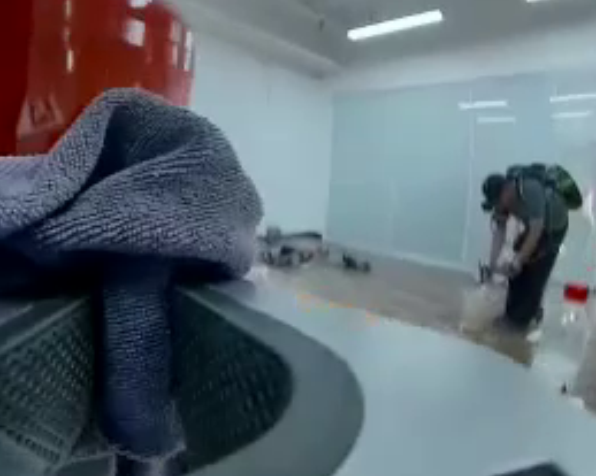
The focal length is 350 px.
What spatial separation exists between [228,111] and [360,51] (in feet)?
8.83

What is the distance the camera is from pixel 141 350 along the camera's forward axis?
0.10 metres

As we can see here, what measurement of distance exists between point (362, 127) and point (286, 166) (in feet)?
4.66

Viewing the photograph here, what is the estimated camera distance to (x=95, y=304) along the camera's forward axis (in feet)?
0.32

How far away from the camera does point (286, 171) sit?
5911 millimetres

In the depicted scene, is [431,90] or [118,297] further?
[431,90]

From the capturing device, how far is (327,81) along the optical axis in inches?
247.85

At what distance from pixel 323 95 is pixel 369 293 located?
380.2cm

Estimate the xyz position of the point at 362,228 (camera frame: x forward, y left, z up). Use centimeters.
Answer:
(611.5, -102.2, 12.8)

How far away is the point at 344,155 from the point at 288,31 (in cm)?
232.5

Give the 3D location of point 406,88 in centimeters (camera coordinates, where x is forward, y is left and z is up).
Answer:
(538.5, -178.4, 213.1)

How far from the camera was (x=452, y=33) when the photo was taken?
477.1 cm

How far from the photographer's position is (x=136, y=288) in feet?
0.33

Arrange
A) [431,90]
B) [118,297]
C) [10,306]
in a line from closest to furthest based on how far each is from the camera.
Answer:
[10,306] < [118,297] < [431,90]

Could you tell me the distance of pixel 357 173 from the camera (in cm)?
610.3

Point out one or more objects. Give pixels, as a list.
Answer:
- cloth (28, 196)

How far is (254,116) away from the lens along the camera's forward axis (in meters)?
5.19
